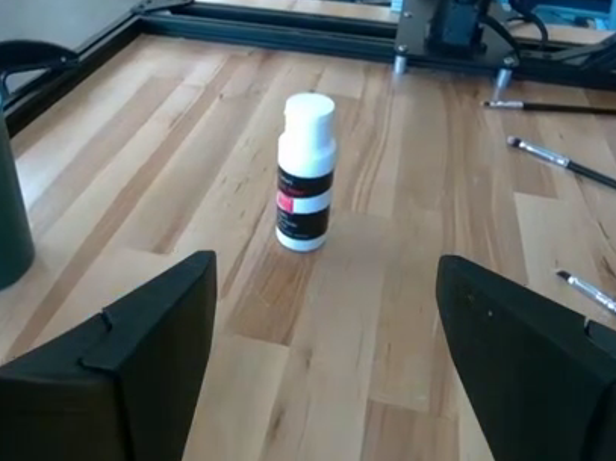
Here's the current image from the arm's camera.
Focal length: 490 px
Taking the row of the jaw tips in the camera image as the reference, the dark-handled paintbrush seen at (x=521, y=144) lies above it.
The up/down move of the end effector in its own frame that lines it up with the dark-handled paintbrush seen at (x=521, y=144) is 0.043m down.
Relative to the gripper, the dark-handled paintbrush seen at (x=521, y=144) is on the right.
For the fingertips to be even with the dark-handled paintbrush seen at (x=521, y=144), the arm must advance 0.313m.
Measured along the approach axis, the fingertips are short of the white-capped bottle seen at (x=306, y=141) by 0.166m.
